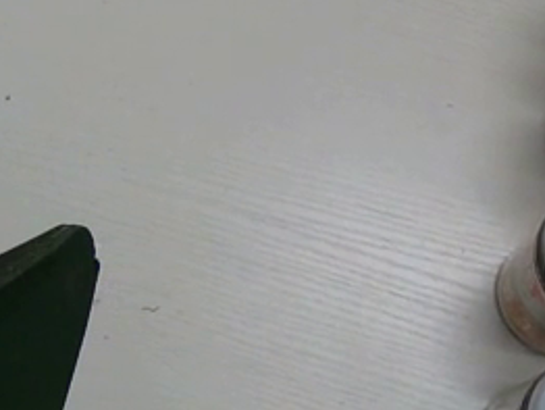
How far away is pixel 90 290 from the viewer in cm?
15.6

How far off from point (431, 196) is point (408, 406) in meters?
0.110

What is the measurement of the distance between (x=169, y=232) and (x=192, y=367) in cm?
7.0

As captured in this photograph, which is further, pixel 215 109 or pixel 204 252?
pixel 215 109

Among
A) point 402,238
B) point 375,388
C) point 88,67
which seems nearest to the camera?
point 375,388

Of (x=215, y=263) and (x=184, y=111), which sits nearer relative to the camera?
(x=215, y=263)

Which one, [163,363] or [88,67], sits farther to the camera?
[88,67]

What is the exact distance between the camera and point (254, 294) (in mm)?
416

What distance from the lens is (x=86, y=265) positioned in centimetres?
15.5

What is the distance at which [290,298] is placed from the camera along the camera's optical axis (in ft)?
1.363

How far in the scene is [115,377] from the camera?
40.3 cm

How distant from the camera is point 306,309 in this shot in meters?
0.414

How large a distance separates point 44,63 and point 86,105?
0.118 ft

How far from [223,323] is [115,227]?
0.075 meters

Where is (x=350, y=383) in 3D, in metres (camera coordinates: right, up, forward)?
(0.039, -0.086, 0.401)

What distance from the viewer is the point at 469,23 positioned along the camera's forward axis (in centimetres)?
47.2

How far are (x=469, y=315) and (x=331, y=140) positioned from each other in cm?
11.8

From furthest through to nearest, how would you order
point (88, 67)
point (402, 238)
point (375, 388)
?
point (88, 67) → point (402, 238) → point (375, 388)

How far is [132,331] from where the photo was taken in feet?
1.348

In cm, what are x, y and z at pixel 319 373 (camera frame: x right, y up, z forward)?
(2.4, -8.1, 40.3)

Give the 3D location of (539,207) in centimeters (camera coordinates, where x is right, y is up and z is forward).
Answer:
(14.5, -0.1, 43.3)

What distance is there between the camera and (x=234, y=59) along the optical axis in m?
0.463

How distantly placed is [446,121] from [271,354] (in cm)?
16.0
